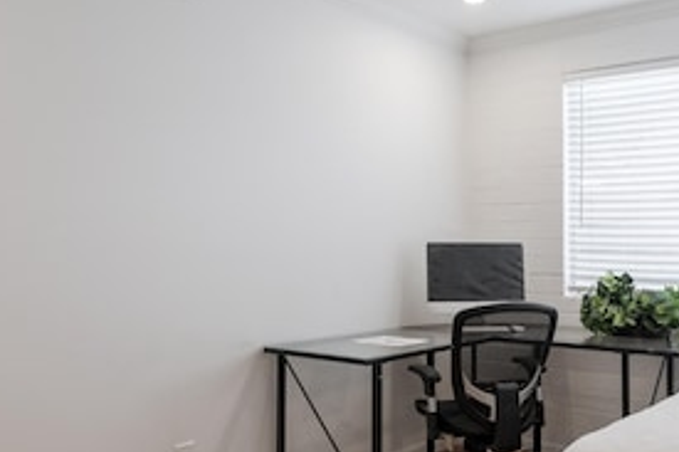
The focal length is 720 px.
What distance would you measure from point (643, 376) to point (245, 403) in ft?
6.99

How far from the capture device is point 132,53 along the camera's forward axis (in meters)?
3.12

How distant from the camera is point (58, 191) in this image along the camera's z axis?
289 centimetres

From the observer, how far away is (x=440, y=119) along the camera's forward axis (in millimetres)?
4584

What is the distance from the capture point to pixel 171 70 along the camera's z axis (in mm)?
3242

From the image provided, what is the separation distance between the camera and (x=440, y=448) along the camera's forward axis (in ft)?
14.5

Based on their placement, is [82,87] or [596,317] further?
[596,317]

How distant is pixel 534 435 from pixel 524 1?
97.1 inches

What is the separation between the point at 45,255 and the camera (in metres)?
2.85

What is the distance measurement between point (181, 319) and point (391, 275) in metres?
1.40

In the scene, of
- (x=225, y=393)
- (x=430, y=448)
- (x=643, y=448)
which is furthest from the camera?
(x=430, y=448)

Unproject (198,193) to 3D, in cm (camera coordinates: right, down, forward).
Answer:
(-59, -14, 332)

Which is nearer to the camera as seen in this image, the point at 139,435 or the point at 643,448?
the point at 643,448

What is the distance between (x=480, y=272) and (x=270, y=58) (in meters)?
1.64

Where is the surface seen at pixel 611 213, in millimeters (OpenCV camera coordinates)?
(1629, -74, 4126)

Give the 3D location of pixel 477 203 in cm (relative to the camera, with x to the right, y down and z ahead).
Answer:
(93, -15, 472)

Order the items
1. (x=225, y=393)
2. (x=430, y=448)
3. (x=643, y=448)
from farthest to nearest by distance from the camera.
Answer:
(x=430, y=448) → (x=225, y=393) → (x=643, y=448)

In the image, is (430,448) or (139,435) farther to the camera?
(430,448)

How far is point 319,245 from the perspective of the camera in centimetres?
384

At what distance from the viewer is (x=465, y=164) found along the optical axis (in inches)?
187

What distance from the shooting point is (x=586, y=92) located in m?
4.25

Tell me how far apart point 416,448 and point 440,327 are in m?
0.75

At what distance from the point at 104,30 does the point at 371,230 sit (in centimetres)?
172
